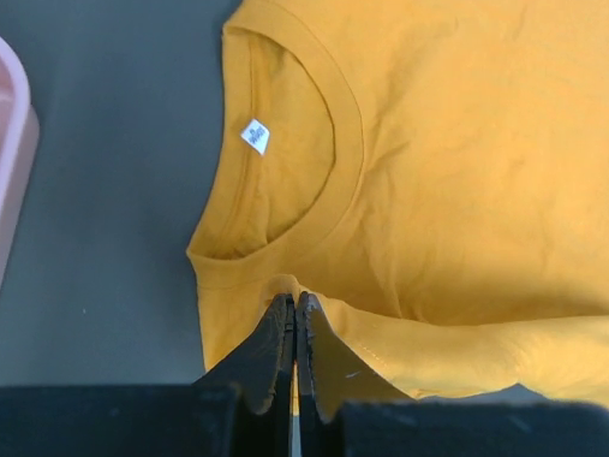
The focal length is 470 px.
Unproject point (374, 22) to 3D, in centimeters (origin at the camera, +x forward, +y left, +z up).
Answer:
(31.3, -4.6, 13.5)

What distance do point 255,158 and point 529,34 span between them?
0.789 ft

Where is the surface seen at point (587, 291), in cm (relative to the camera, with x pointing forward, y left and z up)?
(40.2, -24.2, -5.4)

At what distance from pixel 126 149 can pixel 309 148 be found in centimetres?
11.0

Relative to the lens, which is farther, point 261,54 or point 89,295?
point 261,54

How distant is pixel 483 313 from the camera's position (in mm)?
361

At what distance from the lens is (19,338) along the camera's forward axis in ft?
0.838

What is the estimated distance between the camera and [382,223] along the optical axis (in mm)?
321

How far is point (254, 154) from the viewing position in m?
0.282

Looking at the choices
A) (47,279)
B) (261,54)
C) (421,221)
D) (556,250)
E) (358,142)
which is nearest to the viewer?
(47,279)

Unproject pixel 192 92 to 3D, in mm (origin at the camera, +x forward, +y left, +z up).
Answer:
(280, 67, 81)

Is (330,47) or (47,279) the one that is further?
(330,47)

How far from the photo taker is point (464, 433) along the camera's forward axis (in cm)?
3.2

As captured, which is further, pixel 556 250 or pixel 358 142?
pixel 556 250

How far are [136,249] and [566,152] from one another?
1.105 ft

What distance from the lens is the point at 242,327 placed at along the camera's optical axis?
29.0 centimetres

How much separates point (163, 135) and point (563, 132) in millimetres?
309

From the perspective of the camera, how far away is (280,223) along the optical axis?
299 millimetres

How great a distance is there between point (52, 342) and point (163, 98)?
0.155 metres

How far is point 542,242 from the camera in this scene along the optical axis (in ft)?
1.244

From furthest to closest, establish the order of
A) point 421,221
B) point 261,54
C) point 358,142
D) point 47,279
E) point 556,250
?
point 556,250, point 421,221, point 358,142, point 261,54, point 47,279

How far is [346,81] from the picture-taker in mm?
307

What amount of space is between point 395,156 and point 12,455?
1.002 feet
